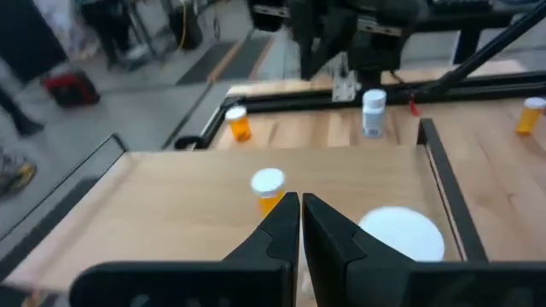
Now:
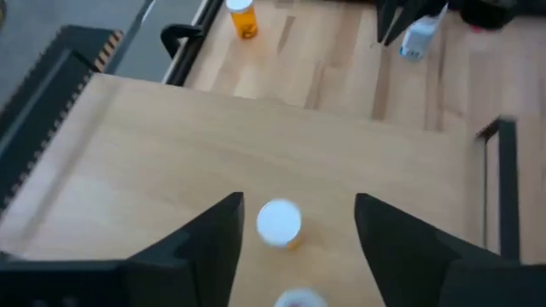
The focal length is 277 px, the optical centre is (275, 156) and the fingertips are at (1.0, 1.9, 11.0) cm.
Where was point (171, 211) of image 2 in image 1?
[191, 230]
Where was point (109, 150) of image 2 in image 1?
[130, 198]
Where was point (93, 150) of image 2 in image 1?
[115, 201]
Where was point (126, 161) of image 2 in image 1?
[145, 203]
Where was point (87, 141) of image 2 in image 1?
[110, 196]
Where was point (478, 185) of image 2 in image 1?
[427, 170]
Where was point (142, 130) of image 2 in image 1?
[159, 182]
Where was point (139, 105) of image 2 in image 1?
[158, 167]
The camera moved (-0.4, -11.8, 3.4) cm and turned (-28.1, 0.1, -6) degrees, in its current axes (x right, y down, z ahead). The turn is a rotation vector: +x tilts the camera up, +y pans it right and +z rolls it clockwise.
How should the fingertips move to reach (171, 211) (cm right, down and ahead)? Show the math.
In image 1: (191, 230)
Lens distortion: small
With the camera's turn undone = (191, 230) rotated by (28.1, -0.1, 6) degrees = (190, 82)
Shift in y = 82 - 211 = -129 px
Pixels from centre = 82 - 156 = -74 px
Depth = (focal length · move down - pixels from centre · move ahead) / shift = (277 · (-11.8) - (-74) · 3.4) / (-129) = (-3268.6 - (-251.6)) / (-129) = -3017 / (-129) = 23.4 cm
Right of the camera = (x - centre x) · depth / focal length = (171 - 275) · 23.4 / 277 = -8.8 cm
Down from the camera = (y - centre y) · depth / focal length = (211 - 156) · 23.4 / 277 = 4.6 cm
From the fingertips = (right, down, depth) - fingertips = (-8.8, 4.6, 23.4) - (1.0, 1.9, 11.0) = (-9.8, 2.7, 12.4) cm
Would the fingertips close on that exact spot? no
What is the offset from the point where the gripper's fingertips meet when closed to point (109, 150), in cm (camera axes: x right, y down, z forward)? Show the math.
In image 1: (130, 198)
Lens distortion: small
With the camera's turn undone = (130, 198) rotated by (28.1, -0.1, 6) degrees = (124, 41)
Shift in y = 41 - 150 = -109 px
Pixels from centre = 41 - 156 = -115 px
Depth = (focal length · move down - pixels from centre · move ahead) / shift = (277 · (-11.8) - (-115) · 3.4) / (-109) = (-3268.6 - (-391)) / (-109) = -2877.6 / (-109) = 26.4 cm
Right of the camera ≈ -16.0 cm
Down from the camera ≈ -0.5 cm
From the fingertips = (right, down, depth) - fingertips = (-16.0, -0.5, 26.4) - (1.0, 1.9, 11.0) = (-17.0, -2.4, 15.4) cm
Would the fingertips close on that exact spot? no
